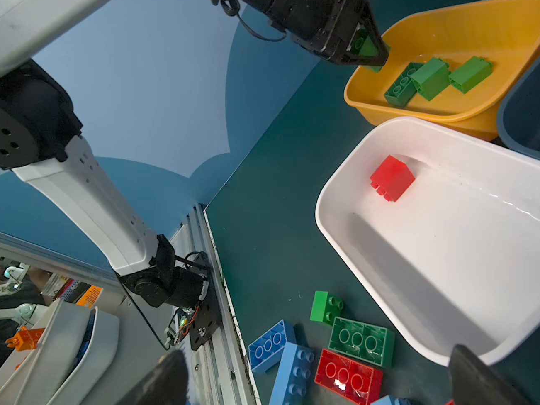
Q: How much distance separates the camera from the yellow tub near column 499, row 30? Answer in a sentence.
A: In this image, the depth of the yellow tub near column 499, row 30 is roughly 34.5 cm.
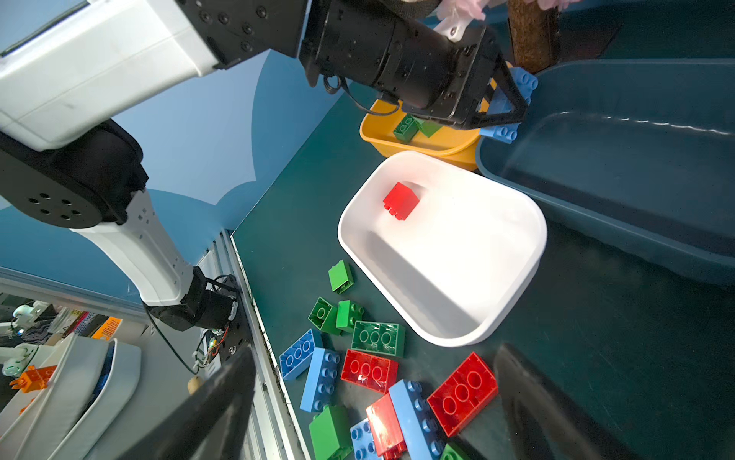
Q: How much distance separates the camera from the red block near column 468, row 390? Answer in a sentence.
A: In this image, the depth of the red block near column 468, row 390 is roughly 23.4 cm.
